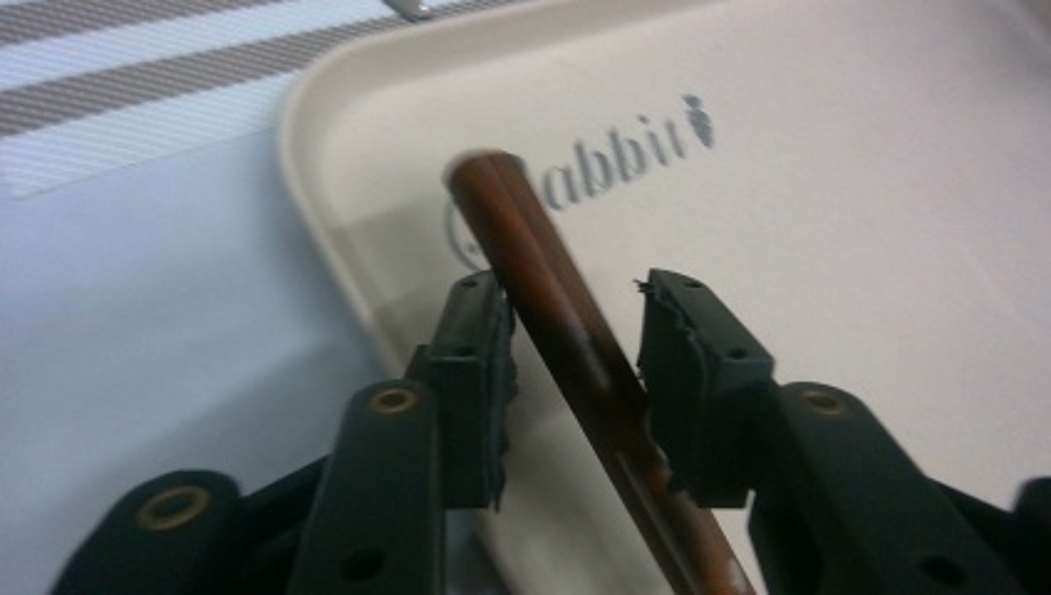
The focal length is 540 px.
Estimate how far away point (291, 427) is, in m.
0.108
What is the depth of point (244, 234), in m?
0.119
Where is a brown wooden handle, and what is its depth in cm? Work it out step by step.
Location: (496, 204)
Opposite edges: (566, 397), (627, 364)
Span in the image = sqrt((627 - 566)^2 + (397 - 364)^2) = 69 px
Actual span: about 1.2 cm
Distance = focal length * actual span / span in the image = 540 * 1.2 / 69 = 9.4 cm
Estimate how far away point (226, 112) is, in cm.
12.8
